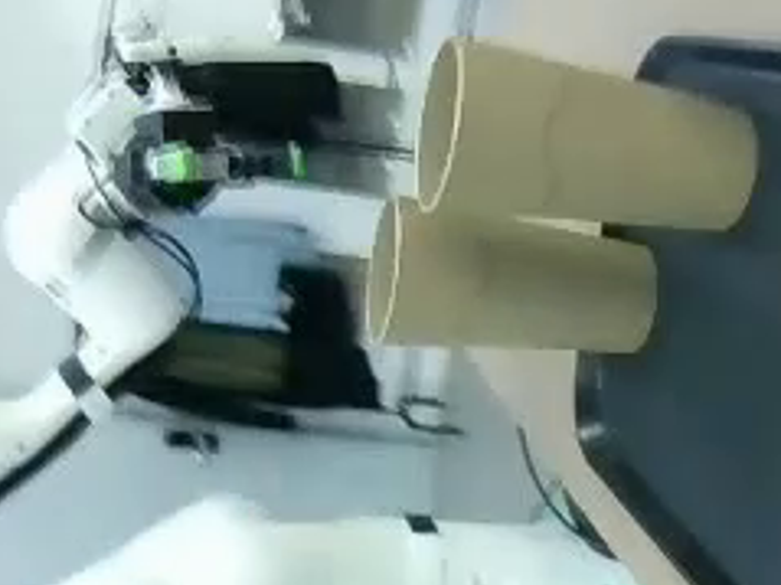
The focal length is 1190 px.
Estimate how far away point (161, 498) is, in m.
4.303
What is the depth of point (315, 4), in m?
4.006
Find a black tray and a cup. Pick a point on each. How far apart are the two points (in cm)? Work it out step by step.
Black tray: pixel (746, 433), depth ≈ 55.1 cm
Cup: pixel (527, 135), depth ≈ 52.7 cm
Offset in the image plane ≈ 17.1 cm
Depth offset = 55.1 - 52.7 = 2.4 cm
Straight-line distance = √(offset in the image plane² + depth offset²) = √(17.1² + 2.4²) = 17.3 cm
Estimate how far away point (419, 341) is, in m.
0.653
